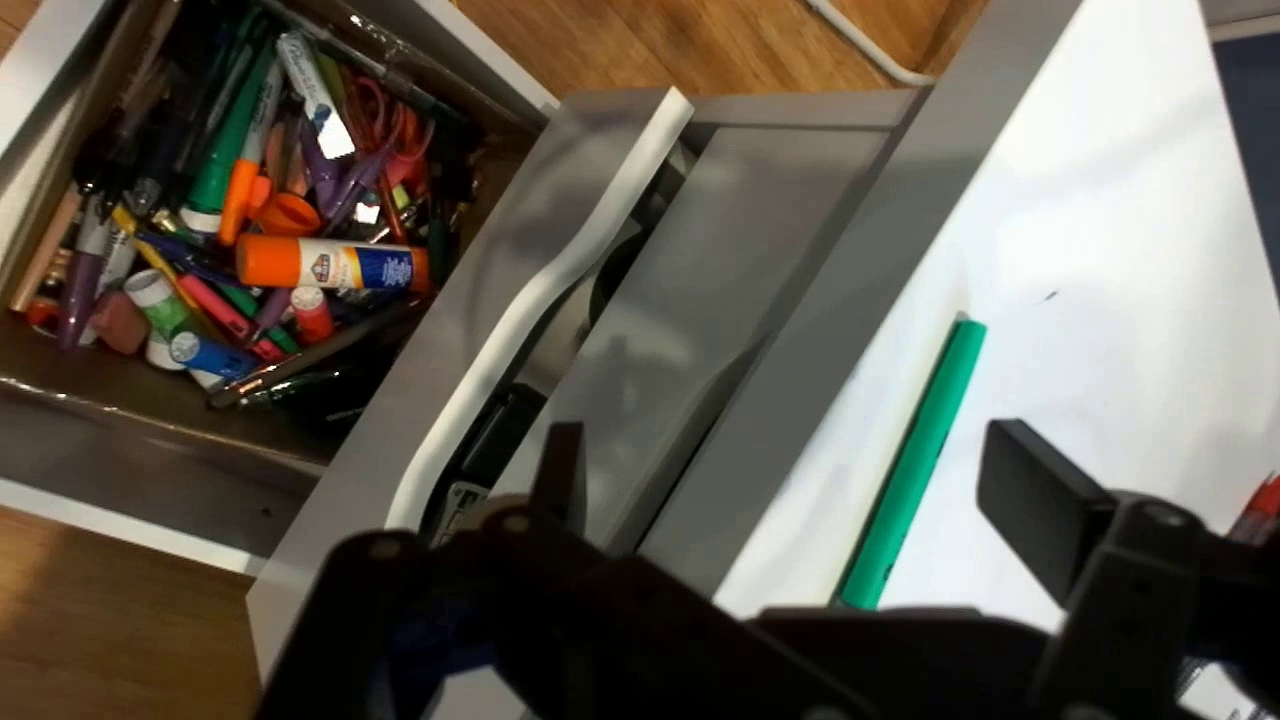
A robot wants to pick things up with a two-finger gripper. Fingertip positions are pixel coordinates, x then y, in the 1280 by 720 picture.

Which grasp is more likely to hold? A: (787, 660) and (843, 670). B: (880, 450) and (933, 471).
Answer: B

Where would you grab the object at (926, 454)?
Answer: [[848, 507], [913, 528]]

